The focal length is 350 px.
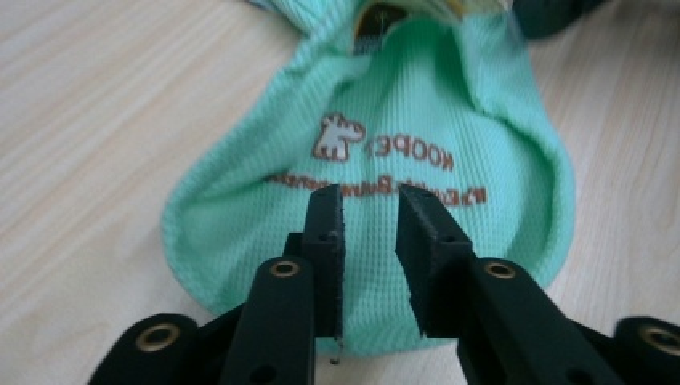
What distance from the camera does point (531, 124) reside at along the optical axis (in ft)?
0.51

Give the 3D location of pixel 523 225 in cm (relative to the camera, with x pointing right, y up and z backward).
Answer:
(7.6, -1.4, -14.3)

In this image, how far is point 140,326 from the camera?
0.194ft

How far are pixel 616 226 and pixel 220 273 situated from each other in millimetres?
161

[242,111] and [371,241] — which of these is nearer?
[371,241]

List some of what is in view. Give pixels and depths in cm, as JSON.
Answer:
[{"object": "garment", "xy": [448, 103], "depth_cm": 16.2}]

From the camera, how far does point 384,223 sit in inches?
4.73

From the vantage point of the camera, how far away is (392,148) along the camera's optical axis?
0.14 metres

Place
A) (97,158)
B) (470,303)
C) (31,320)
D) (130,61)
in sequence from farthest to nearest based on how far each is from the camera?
(130,61)
(97,158)
(31,320)
(470,303)

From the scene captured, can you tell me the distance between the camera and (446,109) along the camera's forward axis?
16.1 centimetres

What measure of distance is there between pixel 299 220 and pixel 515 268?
7.2 centimetres

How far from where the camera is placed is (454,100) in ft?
0.54

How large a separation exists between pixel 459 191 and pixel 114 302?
13.7cm

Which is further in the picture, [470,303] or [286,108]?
[286,108]

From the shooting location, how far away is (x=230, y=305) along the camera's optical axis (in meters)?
0.10

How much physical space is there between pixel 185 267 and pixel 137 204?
0.04 meters

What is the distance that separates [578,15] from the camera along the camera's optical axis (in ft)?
0.47

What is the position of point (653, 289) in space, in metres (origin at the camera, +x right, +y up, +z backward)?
(0.126, -0.039, -0.139)
